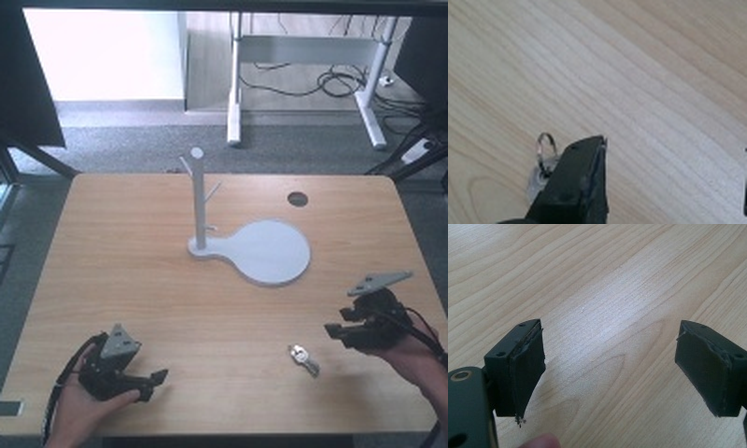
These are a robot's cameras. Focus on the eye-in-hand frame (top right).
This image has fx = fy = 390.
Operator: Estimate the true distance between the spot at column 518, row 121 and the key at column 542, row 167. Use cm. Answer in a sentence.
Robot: distance from the spot at column 518, row 121 to the key at column 542, row 167 is roughly 3.0cm
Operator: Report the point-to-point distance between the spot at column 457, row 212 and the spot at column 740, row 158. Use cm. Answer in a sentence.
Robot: distance from the spot at column 457, row 212 to the spot at column 740, row 158 is roughly 14.2cm
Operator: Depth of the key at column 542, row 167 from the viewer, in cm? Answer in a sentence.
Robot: From the viewpoint of this photo, the key at column 542, row 167 is 19.6cm away.
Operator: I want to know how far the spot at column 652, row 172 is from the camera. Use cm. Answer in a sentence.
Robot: The z-distance from the camera to the spot at column 652, row 172 is 18.9cm.
